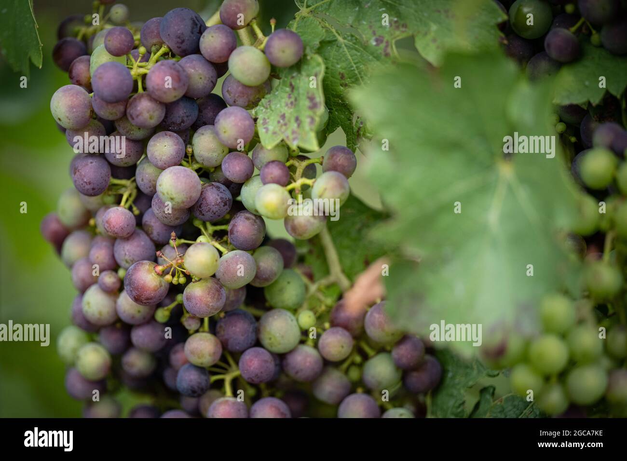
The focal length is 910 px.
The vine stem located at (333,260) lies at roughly 29.8 centimeters from the camera.
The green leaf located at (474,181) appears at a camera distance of 22.6 centimeters.
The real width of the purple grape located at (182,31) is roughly 1.3 centimeters.
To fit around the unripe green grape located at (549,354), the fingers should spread 1.0 centimeters.
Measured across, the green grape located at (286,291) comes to 1.3 centimeters.
